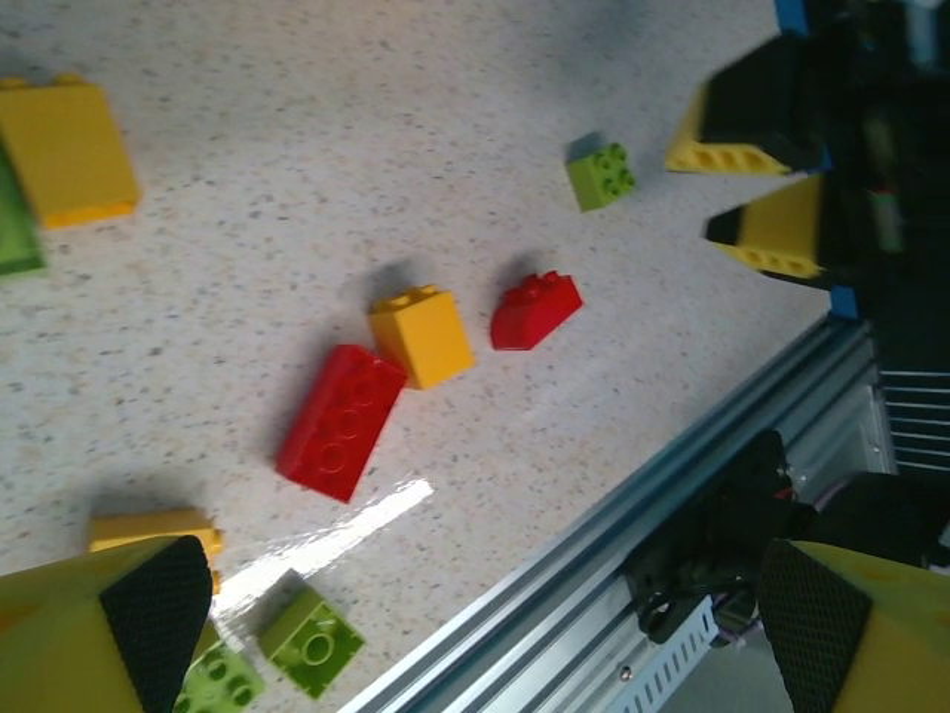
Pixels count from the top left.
how far forward must the claw go to be level with the yellow brick seen at (417,327)
The fingertips would draw even with the yellow brick seen at (417,327) after a forward move of 17.1 cm.
how far forward must the claw go to be level with the green brick seen at (601,178)
The fingertips would draw even with the green brick seen at (601,178) after a forward move of 29.0 cm.
how far forward must the claw go to be level with the red lego seen at (334,434)
The fingertips would draw even with the red lego seen at (334,434) after a forward move of 13.8 cm.
How far do you have to raise or lower the gripper, in its own frame, to point straight at the green brick seen at (601,178)?
The up/down move of the end effector in its own frame that lines it up with the green brick seen at (601,178) is 1.0 cm up.
My fingers vs the yellow brick seen at (417,327): how far apart, left to right?
With respect to the gripper tips, the lateral displacement of the yellow brick seen at (417,327) is 3.0 cm to the left.
How far is the green brick seen at (601,178) displaced sideways from the gripper fingers?
To be in line with the green brick seen at (601,178), the fingertips should slide 6.9 cm to the right.
